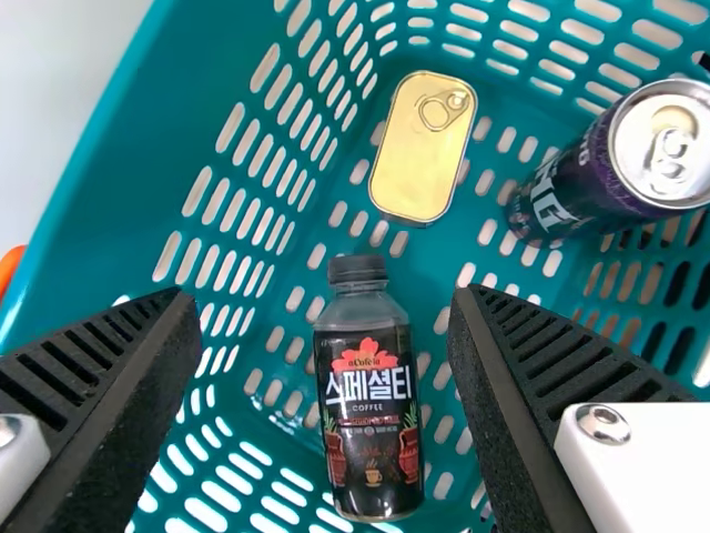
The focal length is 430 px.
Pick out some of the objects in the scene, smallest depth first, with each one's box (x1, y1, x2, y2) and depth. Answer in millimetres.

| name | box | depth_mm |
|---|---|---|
| dark purple soda can | [506, 78, 710, 247] | 179 |
| teal plastic basket | [0, 0, 710, 533] | 209 |
| gold sardine tin | [369, 71, 477, 227] | 291 |

